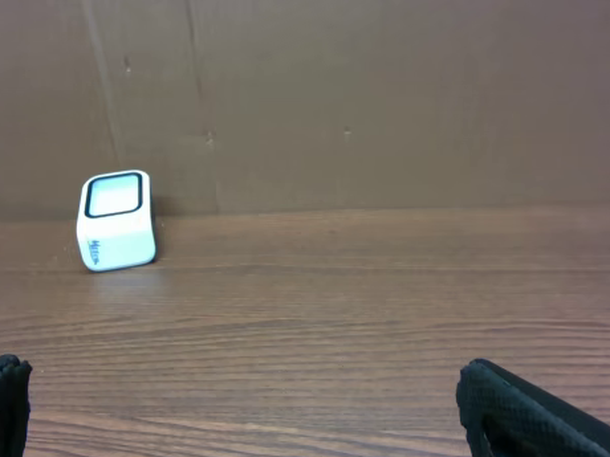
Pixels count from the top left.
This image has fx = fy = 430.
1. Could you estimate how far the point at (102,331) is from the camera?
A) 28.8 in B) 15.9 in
B)
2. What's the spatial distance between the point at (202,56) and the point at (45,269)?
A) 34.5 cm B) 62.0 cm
A)
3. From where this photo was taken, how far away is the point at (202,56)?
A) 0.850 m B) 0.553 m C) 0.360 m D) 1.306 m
B)
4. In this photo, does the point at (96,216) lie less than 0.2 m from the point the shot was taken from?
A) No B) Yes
A)
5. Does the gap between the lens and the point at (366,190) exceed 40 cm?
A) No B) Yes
B)
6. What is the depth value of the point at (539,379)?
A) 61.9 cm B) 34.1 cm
B)
